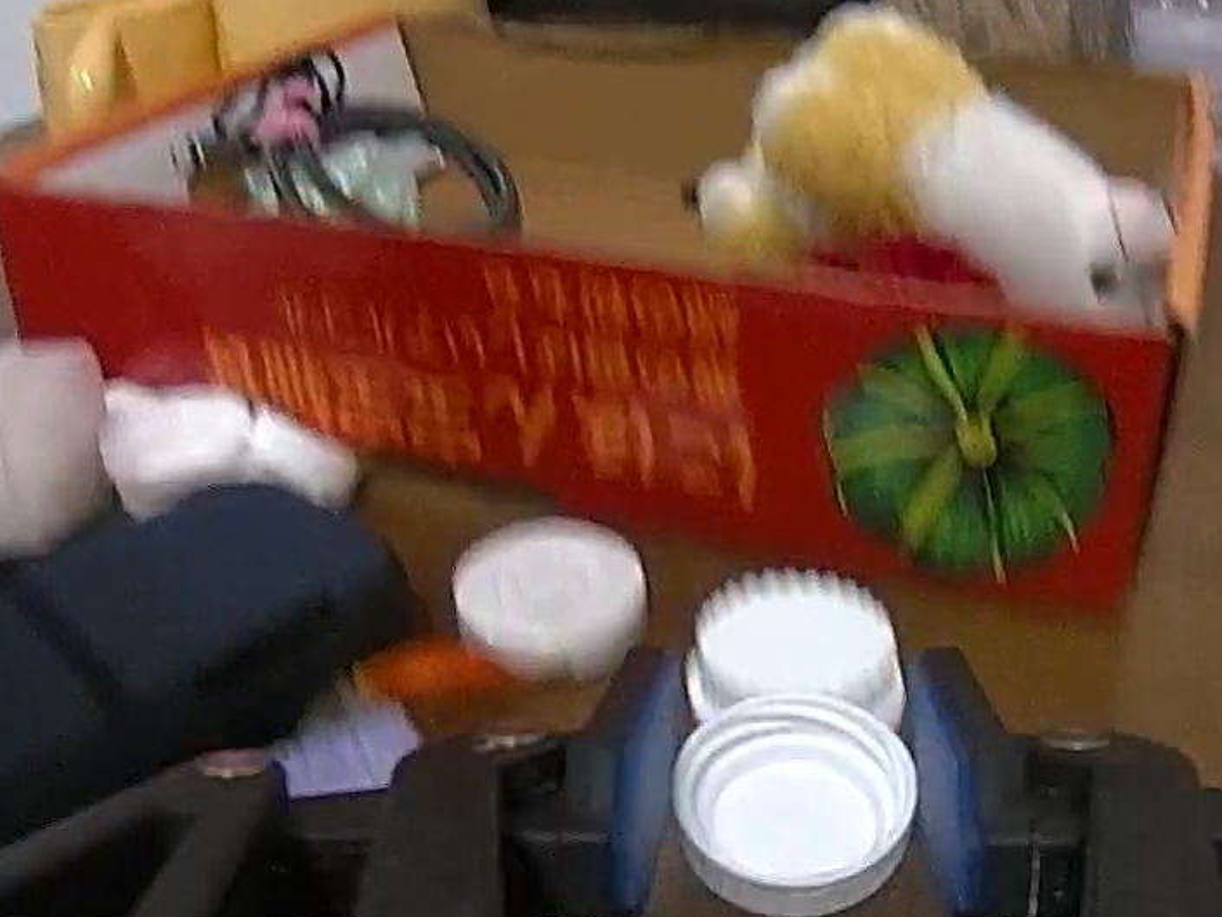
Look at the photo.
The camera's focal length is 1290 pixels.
Would the plush toy sit on the right once the photo is rotated through 180 degrees?
no

A horizontal line sweeps down the photo from the top edge. Which of the white cap located at (545, 591) or the plush toy does it touch first?
the plush toy

If this photo were mirrored left to right, would the plush toy end up on the right half?
no

Would a line sliding down from the top of the photo reach the white cap located at (545, 591) before the plush toy?
no

